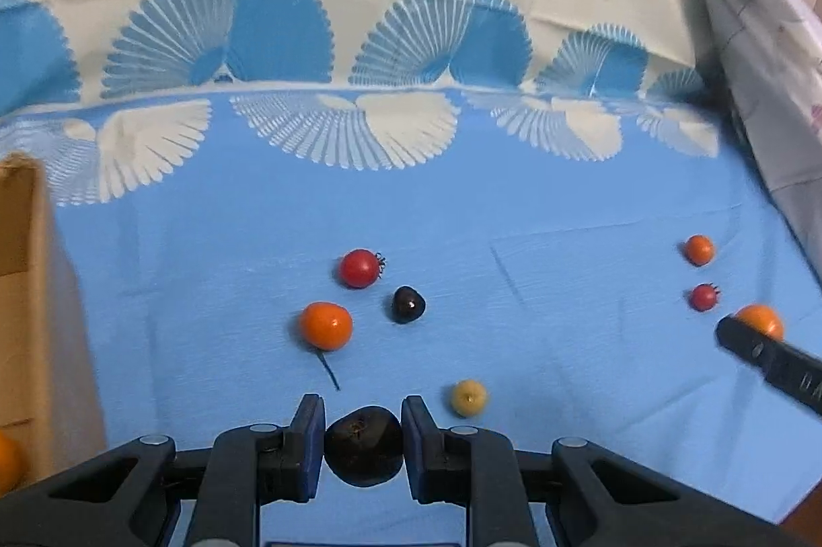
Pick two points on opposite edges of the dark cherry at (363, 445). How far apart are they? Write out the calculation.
Real size ≈ 2.3 cm
Edges: (352, 412), (377, 485)
Apparent size = √((377 − 352)² + (485 − 412)²) = 77 px
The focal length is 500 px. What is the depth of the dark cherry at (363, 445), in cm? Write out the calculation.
Distance from the camera = focal length × real size ÷ apparent size = 500 × 2.3 ÷ 77 = 14.9 cm
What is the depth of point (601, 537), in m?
0.060
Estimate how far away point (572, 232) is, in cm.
50.9
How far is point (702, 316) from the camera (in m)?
0.467
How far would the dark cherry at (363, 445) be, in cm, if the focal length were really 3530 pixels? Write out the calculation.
Distance from the camera = focal length × real size ÷ apparent size = 3530 × 2.3 ÷ 77 = 105.4 cm
